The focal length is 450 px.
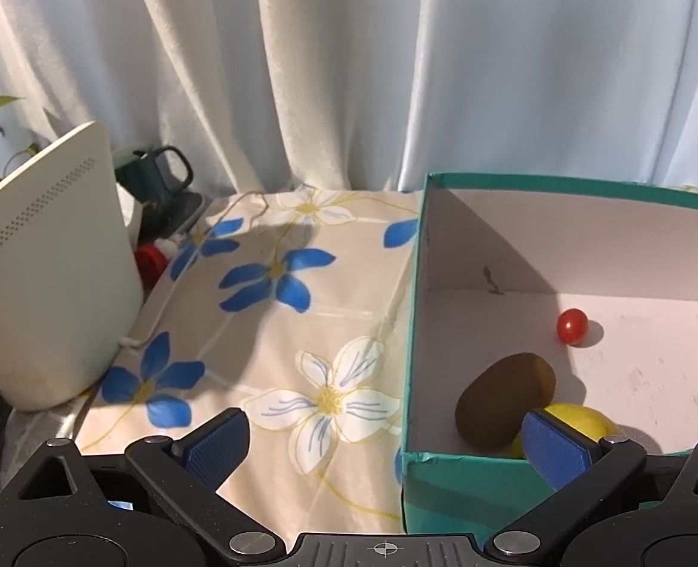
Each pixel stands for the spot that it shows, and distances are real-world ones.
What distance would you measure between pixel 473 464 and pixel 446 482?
19 mm

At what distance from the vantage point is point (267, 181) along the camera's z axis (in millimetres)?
528

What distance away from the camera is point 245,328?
0.354 meters

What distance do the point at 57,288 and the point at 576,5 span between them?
521 millimetres

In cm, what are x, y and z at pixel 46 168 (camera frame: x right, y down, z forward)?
(-22.9, -8.8, 27.3)

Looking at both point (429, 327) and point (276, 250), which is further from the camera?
point (276, 250)

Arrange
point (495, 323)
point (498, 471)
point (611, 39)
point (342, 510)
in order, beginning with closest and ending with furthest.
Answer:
1. point (498, 471)
2. point (342, 510)
3. point (495, 323)
4. point (611, 39)

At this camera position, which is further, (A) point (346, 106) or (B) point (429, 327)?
(A) point (346, 106)

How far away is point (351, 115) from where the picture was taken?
43.7 cm

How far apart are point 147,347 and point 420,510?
10.63 inches

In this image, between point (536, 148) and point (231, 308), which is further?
point (536, 148)

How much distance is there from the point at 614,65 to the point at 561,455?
0.449 m

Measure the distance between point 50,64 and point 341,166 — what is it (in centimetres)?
38.1

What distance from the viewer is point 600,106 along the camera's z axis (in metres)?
0.409

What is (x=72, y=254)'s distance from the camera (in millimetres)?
306

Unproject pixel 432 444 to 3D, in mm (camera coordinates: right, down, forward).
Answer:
(50, 98, 257)

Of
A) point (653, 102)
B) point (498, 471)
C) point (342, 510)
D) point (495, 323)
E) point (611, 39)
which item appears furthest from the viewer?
point (653, 102)

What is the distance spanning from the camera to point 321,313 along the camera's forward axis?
35.8cm

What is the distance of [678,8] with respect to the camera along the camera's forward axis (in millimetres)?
307

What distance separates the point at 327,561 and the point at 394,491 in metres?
0.202

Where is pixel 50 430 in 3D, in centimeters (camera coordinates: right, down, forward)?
(-25.5, 11.9, 30.2)

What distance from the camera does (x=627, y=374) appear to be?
0.897ft

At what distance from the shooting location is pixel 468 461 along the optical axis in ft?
0.466
